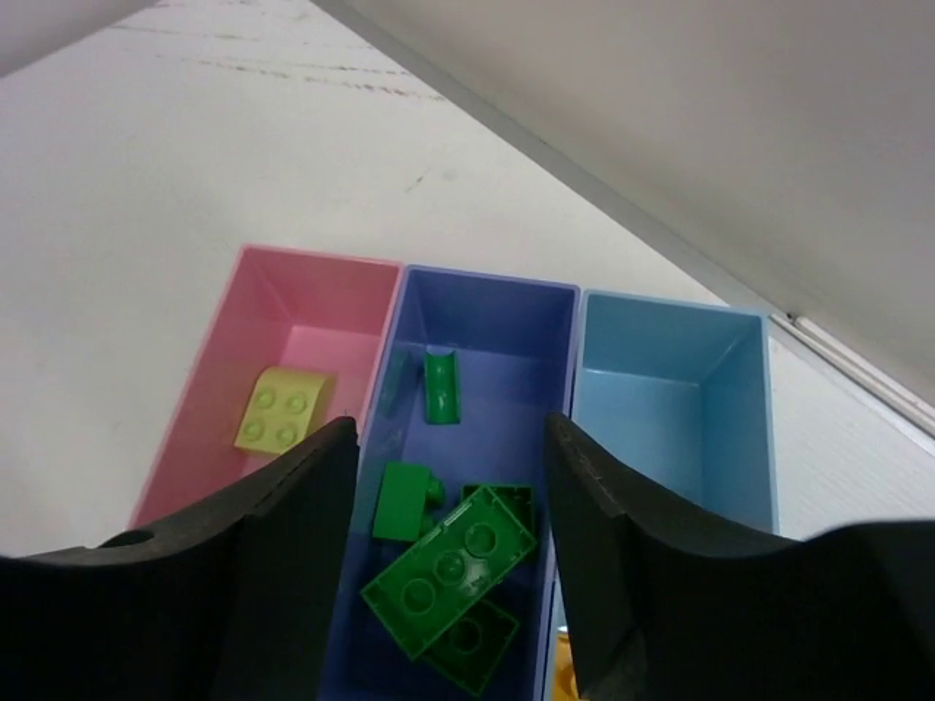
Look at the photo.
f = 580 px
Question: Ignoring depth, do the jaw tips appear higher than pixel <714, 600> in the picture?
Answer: Yes

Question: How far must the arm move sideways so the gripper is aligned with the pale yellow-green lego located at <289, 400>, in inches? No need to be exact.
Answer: 3 in left

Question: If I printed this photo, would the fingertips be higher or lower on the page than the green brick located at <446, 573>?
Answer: Higher

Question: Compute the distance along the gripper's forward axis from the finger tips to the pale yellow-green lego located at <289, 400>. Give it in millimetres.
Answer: Around 77 mm

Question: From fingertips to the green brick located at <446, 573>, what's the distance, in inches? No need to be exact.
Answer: Around 4 in

